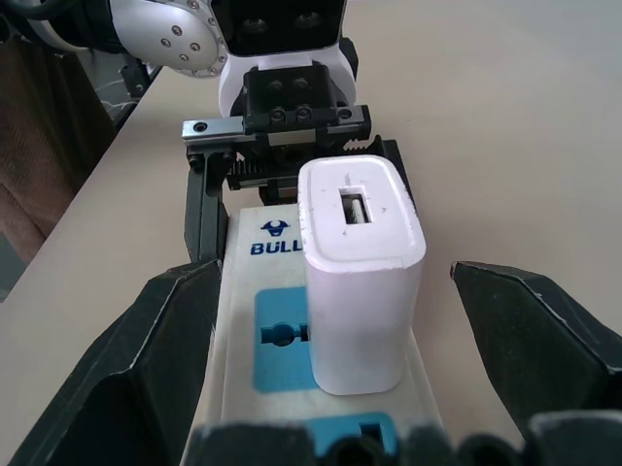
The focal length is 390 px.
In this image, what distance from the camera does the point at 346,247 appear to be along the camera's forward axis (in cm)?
7.5

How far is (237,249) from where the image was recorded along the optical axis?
13.6 cm

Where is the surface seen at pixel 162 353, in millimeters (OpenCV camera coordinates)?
(-24, 21, 65)

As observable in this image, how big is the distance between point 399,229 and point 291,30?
0.095m

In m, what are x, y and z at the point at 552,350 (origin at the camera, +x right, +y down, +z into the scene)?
(0.044, 0.021, 0.067)

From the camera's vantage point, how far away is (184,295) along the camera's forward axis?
0.078 meters

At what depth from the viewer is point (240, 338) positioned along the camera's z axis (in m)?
0.109

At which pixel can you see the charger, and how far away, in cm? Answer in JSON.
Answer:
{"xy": [357, 282], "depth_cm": 7.2}

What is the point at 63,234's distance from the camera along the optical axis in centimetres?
21.0

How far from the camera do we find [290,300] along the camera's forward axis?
0.378ft

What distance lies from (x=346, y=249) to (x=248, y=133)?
0.086 metres

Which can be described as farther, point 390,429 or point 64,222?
point 64,222

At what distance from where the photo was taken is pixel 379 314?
3.11 inches

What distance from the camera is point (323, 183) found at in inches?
3.60

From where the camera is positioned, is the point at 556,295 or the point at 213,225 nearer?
the point at 556,295

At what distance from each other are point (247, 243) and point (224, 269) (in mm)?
13

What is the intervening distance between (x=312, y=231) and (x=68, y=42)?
0.251 meters

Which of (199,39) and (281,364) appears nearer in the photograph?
(281,364)
